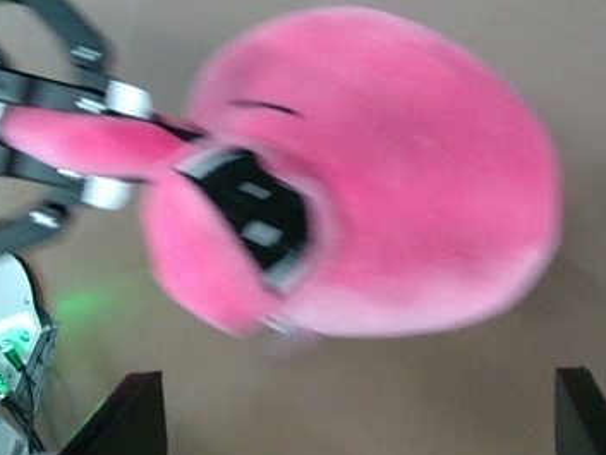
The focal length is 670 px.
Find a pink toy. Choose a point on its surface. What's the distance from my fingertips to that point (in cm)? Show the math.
Where the fingertips would meet: at (360, 380), depth ≈ 16.4 cm
Pink toy: at (359, 186), depth ≈ 25.3 cm
Forward = object depth - fingertip depth = 25.3 - 16.4 = 8.9 cm
Right of the fingertips ≈ -0.6 cm
Down from the fingertips ≈ -4.2 cm
Distance = sqrt(forward^2 + right^2 + down^2) = sqrt(8.9^2 + (-0.6)^2 + (-4.2)^2) = 9.9 cm
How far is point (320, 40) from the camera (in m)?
0.28
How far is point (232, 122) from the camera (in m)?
0.26
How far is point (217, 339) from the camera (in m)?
0.78
